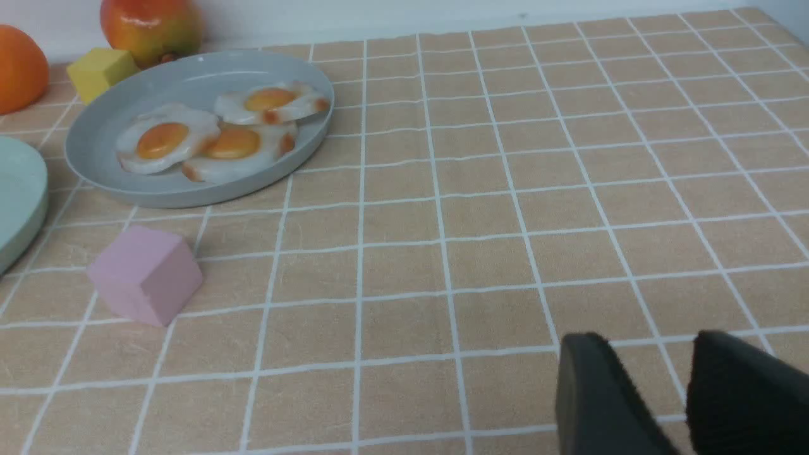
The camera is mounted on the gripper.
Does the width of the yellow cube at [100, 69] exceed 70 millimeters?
no

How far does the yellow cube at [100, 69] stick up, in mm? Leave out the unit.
34

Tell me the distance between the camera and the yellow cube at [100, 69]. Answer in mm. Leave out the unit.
440

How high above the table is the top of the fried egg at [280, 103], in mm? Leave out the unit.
18

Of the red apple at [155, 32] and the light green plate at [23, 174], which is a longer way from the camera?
red apple

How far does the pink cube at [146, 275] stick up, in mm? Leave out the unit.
34

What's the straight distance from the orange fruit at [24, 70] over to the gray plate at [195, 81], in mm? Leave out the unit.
128

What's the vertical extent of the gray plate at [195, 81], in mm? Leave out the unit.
18

